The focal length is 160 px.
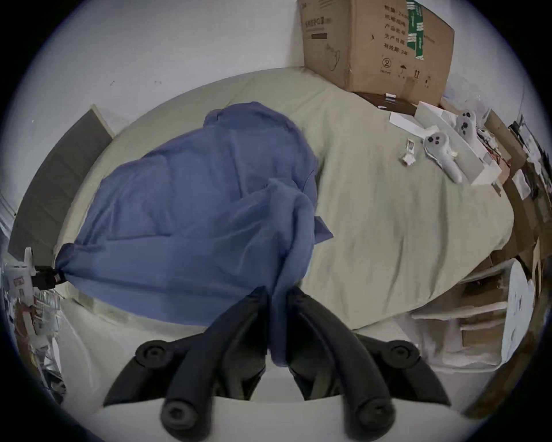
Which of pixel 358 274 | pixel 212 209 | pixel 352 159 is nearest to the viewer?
pixel 358 274

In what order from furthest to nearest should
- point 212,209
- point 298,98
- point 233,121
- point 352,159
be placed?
point 298,98, point 233,121, point 352,159, point 212,209

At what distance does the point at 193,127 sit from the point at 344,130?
14.71 inches

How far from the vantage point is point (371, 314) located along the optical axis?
0.415ft

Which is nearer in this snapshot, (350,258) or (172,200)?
(350,258)

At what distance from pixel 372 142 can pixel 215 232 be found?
0.30m

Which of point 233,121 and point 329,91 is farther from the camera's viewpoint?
point 329,91

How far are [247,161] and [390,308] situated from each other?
26.3cm

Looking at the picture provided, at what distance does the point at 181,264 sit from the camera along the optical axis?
16.3 centimetres

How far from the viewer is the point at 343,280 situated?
148 millimetres

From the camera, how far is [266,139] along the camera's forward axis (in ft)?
0.84

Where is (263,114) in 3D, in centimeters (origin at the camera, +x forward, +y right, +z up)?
(30.7, -2.7, 23.4)

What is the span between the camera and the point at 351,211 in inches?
7.23

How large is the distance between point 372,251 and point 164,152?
413mm

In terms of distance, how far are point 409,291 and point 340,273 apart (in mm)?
87

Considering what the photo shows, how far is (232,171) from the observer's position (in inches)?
8.84

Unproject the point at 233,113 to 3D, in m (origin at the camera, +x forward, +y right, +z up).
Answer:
(0.317, -0.097, 0.250)

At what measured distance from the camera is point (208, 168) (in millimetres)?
235

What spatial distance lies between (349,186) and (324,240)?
0.292 ft

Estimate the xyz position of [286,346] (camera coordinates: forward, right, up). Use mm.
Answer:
(83, 7, -79)

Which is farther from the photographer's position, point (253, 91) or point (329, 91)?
point (253, 91)

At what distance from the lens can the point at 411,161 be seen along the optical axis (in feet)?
0.71

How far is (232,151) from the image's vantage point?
0.795 feet
